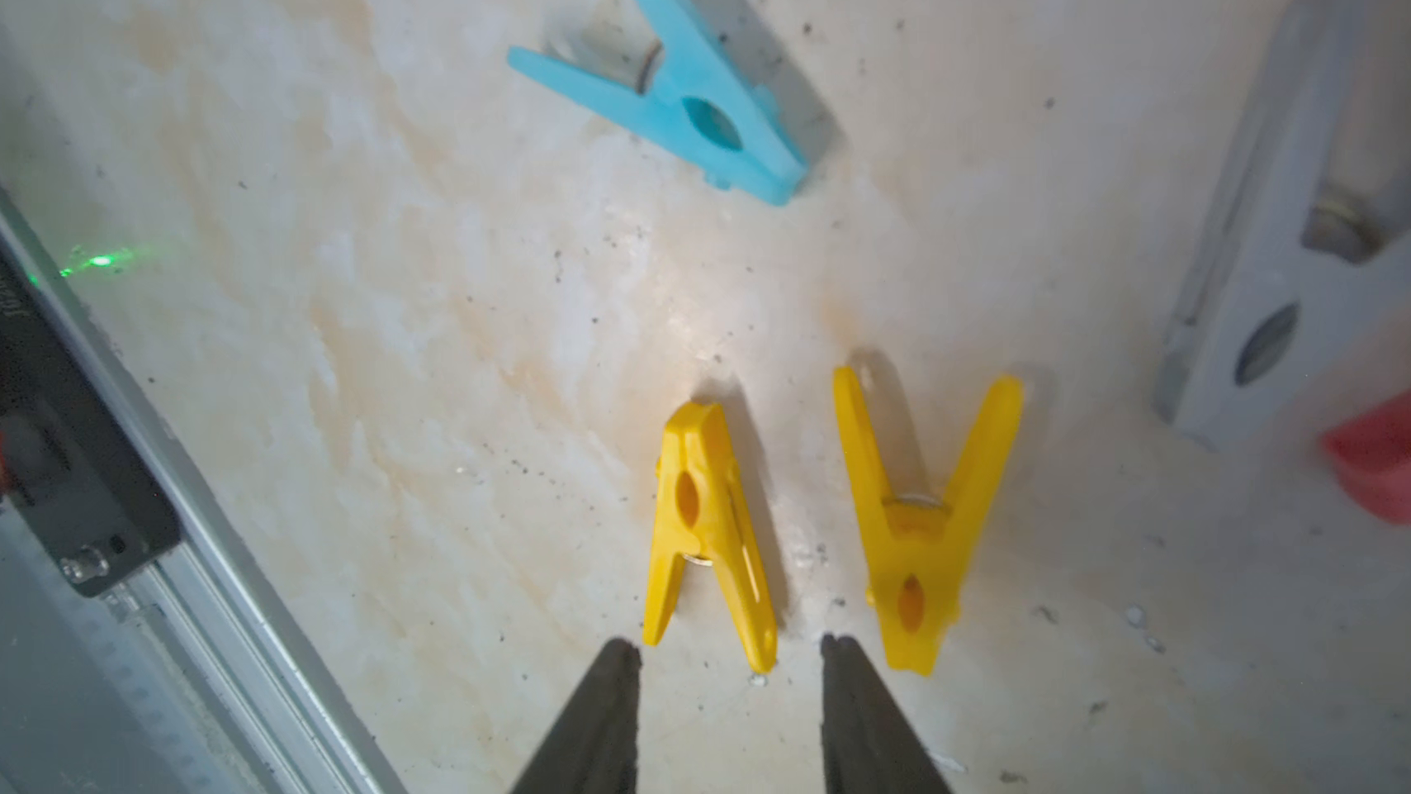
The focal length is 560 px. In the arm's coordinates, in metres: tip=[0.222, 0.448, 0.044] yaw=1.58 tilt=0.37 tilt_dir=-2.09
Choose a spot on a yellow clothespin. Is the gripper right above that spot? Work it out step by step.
Yellow clothespin: at (918, 540)
Where the gripper would land: (776, 546)
Gap right in the image ≈ 0.028 m
Gap up in the image ≈ 0.013 m
Image right, in the arm's axes = (cos(yaw), sin(yaw)) = (cos(1.58), sin(1.58)) = (-0.009, 1.000)
Image up, in the arm's axes = (-sin(yaw), cos(yaw)) = (-1.000, -0.009)
Move = gap right × image right + gap up × image up = 0.028 × (-0.009, 1.000) + 0.013 × (-1.000, -0.009) = (-0.013, 0.028) m
New position = tip + move = (0.222, 0.448) + (-0.013, 0.028) = (0.209, 0.476) m
Distance to move = √((-0.013)² + 0.028²) = 0.031 m
Lined up (within 0.02 m)? 0.031 ≥ 0.02, so no
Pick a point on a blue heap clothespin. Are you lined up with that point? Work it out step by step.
Blue heap clothespin: at (698, 113)
Where the gripper would land: (776, 546)
Gap right in the image ≈ -0.013 m
Gap up in the image ≈ 0.081 m
Image right, in the arm's axes = (cos(yaw), sin(yaw)) = (cos(1.58), sin(1.58)) = (-0.009, 1.000)
Image up, in the arm's axes = (-sin(yaw), cos(yaw)) = (-1.000, -0.009)
Move = gap right × image right + gap up × image up = -0.013 × (-0.009, 1.000) + 0.081 × (-1.000, -0.009) = (-0.081, -0.014) m
New position = tip + move = (0.222, 0.448) + (-0.081, -0.014) = (0.141, 0.434) m
Distance to move = √((-0.081)² + (-0.014)²) = 0.082 m
Lined up (within 0.02 m)? 0.082 ≥ 0.02, so no
